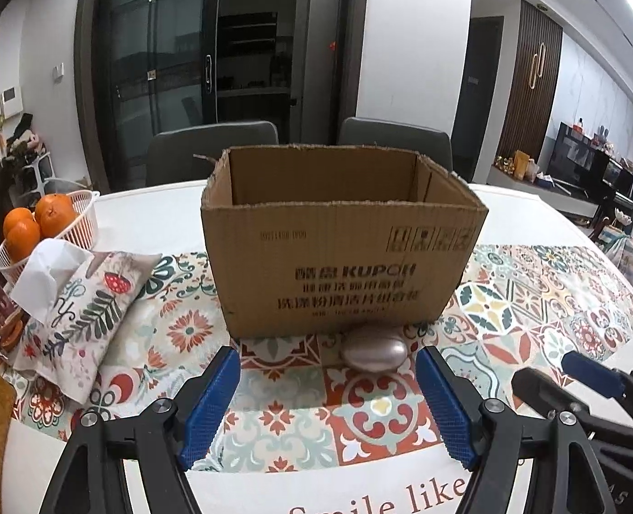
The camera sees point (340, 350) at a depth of 26.4 cm.
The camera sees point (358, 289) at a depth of 23.7 cm.
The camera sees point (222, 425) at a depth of 19.5 cm.
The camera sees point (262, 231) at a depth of 18.9 cm.
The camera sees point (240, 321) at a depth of 24.6 cm.
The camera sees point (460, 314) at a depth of 30.5 cm.
